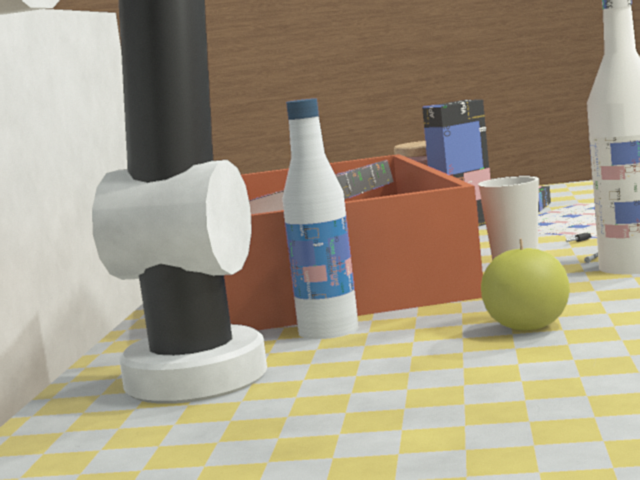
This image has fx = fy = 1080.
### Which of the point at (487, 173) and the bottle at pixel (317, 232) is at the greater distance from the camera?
The point at (487, 173) is deeper.

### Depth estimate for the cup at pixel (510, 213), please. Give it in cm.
Depth: 116.3 centimetres.

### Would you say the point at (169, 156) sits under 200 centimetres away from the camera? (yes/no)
Yes.

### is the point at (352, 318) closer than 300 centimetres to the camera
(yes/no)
Yes.

